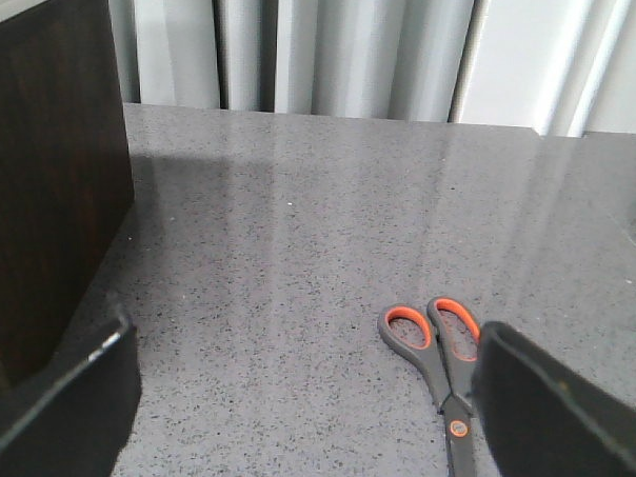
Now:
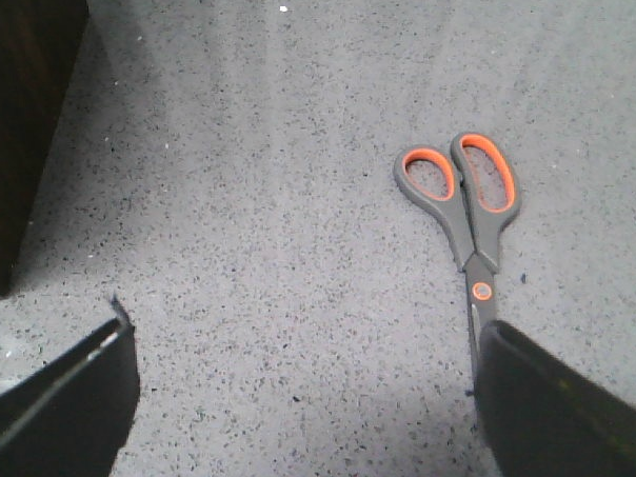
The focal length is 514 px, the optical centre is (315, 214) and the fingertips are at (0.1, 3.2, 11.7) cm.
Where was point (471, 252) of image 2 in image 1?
[447, 394]
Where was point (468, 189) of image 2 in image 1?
[443, 341]
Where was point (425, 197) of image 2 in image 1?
[405, 345]
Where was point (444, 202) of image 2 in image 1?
[422, 350]
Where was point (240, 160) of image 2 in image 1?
[245, 311]
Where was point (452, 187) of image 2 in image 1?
[428, 339]
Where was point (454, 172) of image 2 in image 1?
[430, 326]
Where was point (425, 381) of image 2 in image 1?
out of view
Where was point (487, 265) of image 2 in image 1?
[463, 407]
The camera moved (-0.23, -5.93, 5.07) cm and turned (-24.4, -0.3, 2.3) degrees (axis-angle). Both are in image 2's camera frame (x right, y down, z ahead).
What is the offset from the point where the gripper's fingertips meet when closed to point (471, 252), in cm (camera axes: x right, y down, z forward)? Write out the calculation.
Same point in image 1: (447, 394)
Lens distortion: small
Corrected for the turn = (447, 394) rotated by (24.4, 0.3, -2.3) degrees = (446, 163)
Parallax in y = 163 − 252 = -89 px
Pixels from centre = 163 − 214 = -51 px
Depth = (focal length × move down − pixels from centre × move ahead) / parallax = (514 × (-5.93) − (-51) × 5.07) / (-89) = (-3048.02 − (-258.57)) / (-89) = -2789.45 / (-89) = 31.3 cm
Right of the camera = (x − centre x) × depth / focal length = (471 − 315) × 31.3 / 514 = 9.5 cm
Down from the camera = (y − centre y) × depth / focal length = (252 − 214) × 31.3 / 514 = 2.3 cm
Offset = (right, down, depth) − fingertips = (9.5, 2.3, 31.3) − (0.1, 3.2, 11.7) = (9.4, -0.9, 19.6) cm
Between the fingers? no
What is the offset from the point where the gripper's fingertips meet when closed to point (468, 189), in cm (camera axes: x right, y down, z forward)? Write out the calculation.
Same point in image 1: (443, 341)
Lens distortion: small
Corrected for the turn = (443, 341) rotated by (24.4, 0.3, -2.3) degrees = (445, 113)
Parallax in y = 113 − 189 = -76 px
Pixels from centre = 113 − 214 = -101 px
Depth = (focal length × move down − pixels from centre × move ahead) / parallax = (514 × (-5.93) − (-101) × 5.07) / (-76) = (-3048.02 − (-512.07)) / (-76) = -2535.95 / (-76) = 33.4 cm
Right of the camera = (x − centre x) × depth / focal length = (468 − 315) × 33.4 / 514 = 9.9 cm
Down from the camera = (y − centre y) × depth / focal length = (189 − 214) × 33.4 / 514 = -1.6 cm
Offset = (right, down, depth) − fingertips = (9.9, -1.6, 33.4) − (0.1, 3.2, 11.7) = (9.8, -4.8, 21.7) cm
Between the fingers? no
